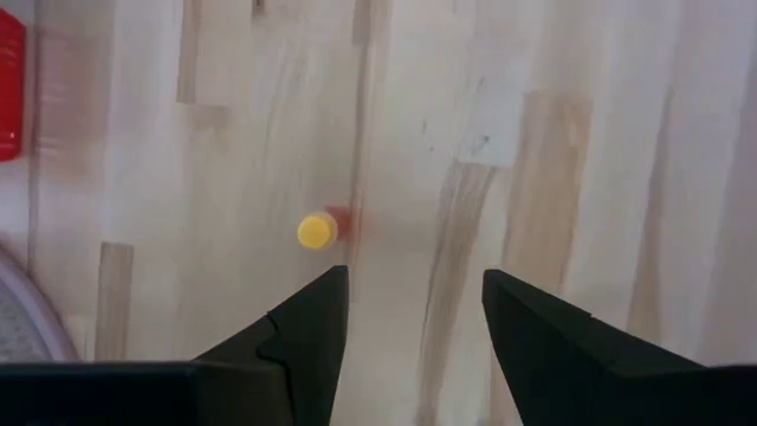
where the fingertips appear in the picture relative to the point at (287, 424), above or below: Above.
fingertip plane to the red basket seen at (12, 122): 14.7 centimetres.
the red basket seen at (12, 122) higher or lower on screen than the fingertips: Higher.
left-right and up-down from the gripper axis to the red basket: Left by 24.3 centimetres; up by 3.0 centimetres.
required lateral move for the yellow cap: Left.
